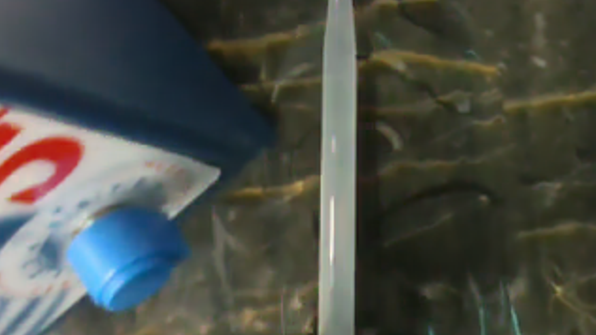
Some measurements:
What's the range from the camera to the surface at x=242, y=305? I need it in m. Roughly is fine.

approx. 0.27 m

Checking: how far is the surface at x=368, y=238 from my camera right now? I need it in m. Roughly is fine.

approx. 0.27 m

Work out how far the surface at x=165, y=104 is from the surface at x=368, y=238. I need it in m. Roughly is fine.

approx. 0.10 m

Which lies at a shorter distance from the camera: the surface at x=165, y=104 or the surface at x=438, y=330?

the surface at x=165, y=104

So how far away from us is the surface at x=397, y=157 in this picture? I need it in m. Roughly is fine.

approx. 0.26 m

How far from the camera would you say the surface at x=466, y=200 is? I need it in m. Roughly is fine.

approx. 0.26 m

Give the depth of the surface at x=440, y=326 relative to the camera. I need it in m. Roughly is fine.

approx. 0.27 m

